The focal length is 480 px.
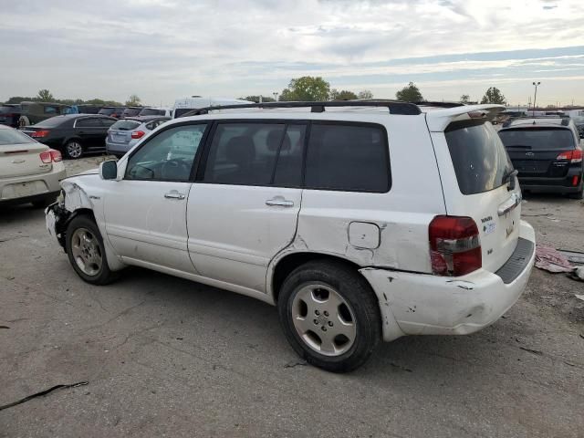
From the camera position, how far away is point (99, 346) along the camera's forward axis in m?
3.52

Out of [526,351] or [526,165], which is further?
[526,165]

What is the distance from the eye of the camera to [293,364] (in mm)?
3277

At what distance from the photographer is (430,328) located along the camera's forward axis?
2.79 metres

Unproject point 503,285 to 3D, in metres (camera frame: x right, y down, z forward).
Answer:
(1.25, 0.39, 2.82)

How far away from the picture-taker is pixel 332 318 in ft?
10.1

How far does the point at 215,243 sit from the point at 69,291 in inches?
76.6

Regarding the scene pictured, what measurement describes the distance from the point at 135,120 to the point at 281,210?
13.4 metres

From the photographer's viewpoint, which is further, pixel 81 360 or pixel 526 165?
pixel 526 165

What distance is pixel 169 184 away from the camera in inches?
152

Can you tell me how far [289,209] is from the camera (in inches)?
123

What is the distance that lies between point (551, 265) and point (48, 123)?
15.5 m

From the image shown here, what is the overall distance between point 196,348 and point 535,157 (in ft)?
24.7

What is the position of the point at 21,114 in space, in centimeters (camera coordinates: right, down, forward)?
(-1403, -542, 2478)

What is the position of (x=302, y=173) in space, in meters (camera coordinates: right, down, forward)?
(0.07, -0.30, 3.17)

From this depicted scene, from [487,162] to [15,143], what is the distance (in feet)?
22.8

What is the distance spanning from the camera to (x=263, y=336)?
3682 millimetres

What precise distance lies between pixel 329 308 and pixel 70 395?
1.68 meters

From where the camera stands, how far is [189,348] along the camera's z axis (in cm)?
349

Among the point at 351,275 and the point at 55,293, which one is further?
the point at 55,293

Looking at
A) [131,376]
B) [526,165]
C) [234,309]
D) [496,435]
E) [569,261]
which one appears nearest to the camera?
[496,435]

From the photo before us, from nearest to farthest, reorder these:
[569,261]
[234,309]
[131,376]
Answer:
[131,376] → [234,309] → [569,261]

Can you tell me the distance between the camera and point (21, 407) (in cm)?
280
